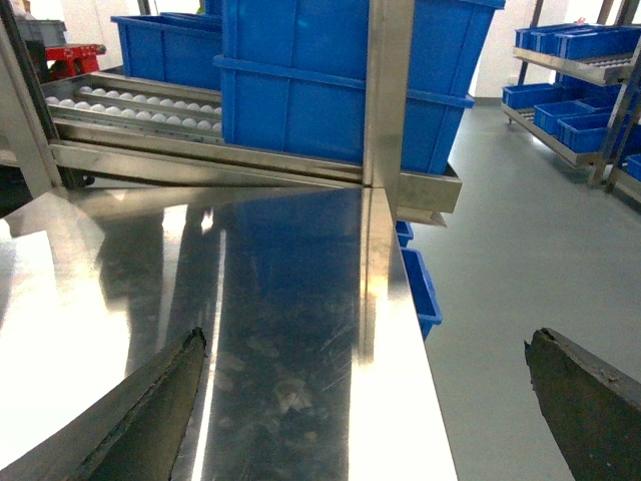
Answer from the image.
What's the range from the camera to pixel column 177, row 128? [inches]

Approximately 37.1 inches.

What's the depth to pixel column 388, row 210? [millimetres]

Approximately 658 millimetres.

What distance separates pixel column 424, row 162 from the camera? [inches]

Approximately 31.3 inches.

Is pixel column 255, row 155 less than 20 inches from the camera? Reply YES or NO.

NO.

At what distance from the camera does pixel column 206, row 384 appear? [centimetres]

Approximately 34.8 centimetres.

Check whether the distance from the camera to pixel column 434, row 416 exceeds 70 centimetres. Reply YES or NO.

NO.

